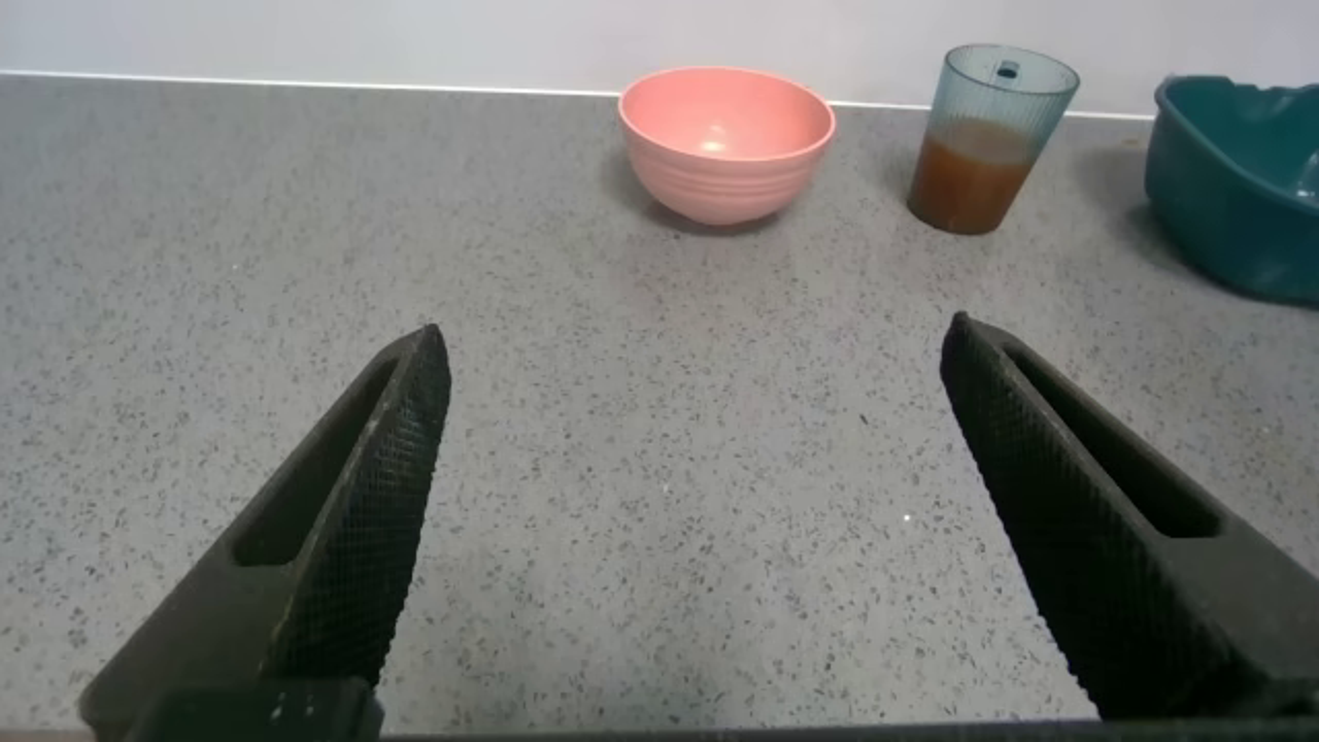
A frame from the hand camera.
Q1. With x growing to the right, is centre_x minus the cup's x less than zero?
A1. Yes

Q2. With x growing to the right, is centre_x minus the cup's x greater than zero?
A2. No

